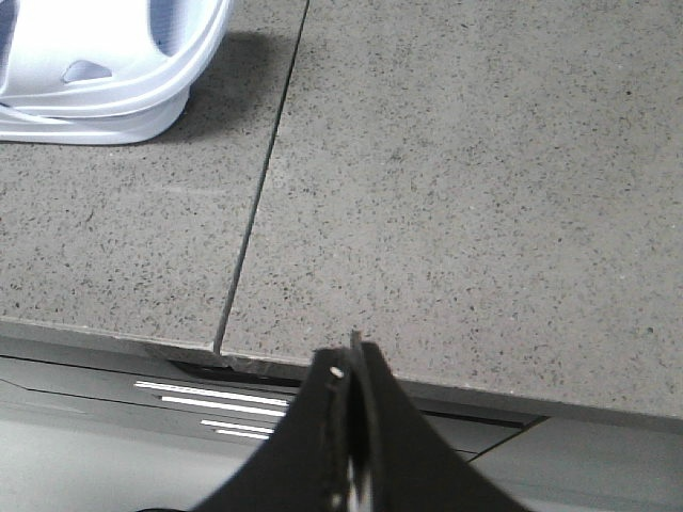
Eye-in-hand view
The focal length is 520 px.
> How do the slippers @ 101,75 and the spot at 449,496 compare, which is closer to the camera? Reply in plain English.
Pretty sure it's the spot at 449,496.
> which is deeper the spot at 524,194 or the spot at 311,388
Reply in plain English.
The spot at 524,194 is the farther one.
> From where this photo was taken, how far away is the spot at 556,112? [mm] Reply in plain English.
About 356 mm from the camera.
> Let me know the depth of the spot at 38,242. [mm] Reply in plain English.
Roughly 326 mm from the viewpoint.
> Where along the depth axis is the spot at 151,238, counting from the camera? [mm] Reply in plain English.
The depth is 325 mm.
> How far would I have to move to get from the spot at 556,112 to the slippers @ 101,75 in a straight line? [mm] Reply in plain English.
289 mm or so.
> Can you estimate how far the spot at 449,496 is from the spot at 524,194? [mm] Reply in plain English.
Around 290 mm.
